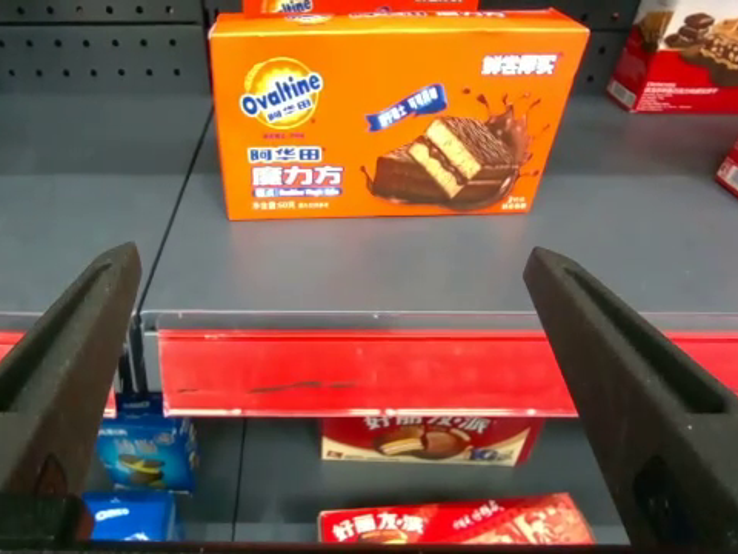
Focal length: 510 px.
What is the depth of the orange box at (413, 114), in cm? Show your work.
True span ~ 17.4 cm
Opposite edges: (218, 117), (562, 113)
Span in pixels = sqrt((562 - 218)**2 + (117 - 113)**2) = 344 px
Distance from the camera = focal length * true span / span in pixels = 510 * 17.4 / 344 = 25.8 cm
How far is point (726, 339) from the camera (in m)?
0.227
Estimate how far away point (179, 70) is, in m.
0.432
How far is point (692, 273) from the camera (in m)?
0.257
